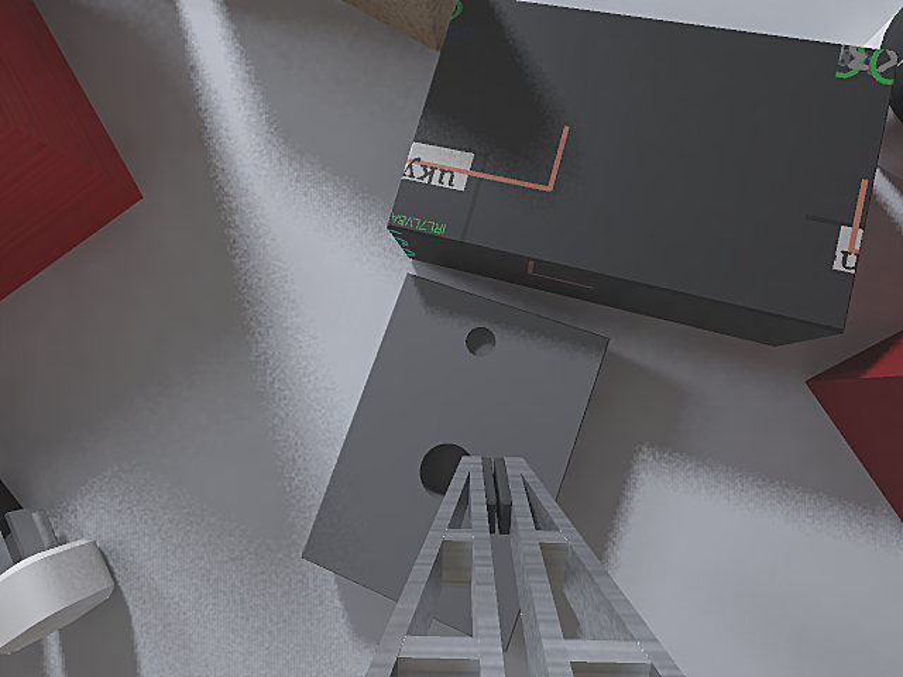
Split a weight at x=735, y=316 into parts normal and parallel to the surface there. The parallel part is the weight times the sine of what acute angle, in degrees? 90°.
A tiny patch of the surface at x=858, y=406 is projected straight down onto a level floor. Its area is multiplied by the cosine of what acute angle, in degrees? 90°.
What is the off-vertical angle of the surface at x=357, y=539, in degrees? 90°.
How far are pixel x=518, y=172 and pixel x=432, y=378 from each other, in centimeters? 6.6 centimetres.
